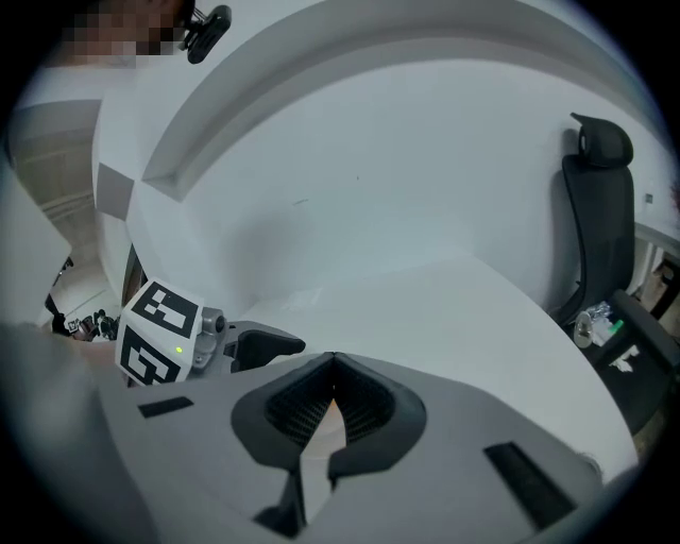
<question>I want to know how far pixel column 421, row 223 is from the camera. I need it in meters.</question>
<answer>0.382 meters</answer>
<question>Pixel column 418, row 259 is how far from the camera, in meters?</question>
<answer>0.423 meters</answer>
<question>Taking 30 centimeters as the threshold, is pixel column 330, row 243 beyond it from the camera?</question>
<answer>yes</answer>
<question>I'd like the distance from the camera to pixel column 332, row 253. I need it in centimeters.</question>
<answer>47.0 centimeters</answer>
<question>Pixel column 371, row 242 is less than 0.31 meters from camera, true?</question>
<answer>no</answer>
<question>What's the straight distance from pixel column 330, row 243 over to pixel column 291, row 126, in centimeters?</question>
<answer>35.0 centimeters</answer>
